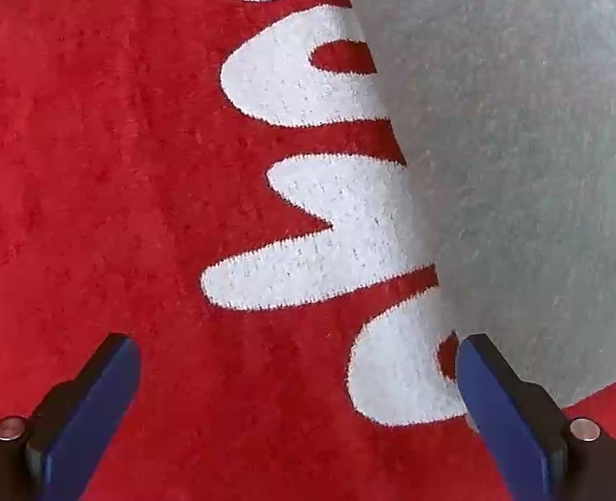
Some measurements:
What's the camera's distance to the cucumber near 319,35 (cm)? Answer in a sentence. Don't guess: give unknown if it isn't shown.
unknown
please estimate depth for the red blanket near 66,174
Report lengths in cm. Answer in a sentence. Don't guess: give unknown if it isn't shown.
The camera is 18.2 centimeters from the red blanket near 66,174.
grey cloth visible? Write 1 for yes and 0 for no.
1
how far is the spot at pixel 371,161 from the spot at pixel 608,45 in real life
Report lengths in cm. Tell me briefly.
Around 14.4 centimeters, point to point.
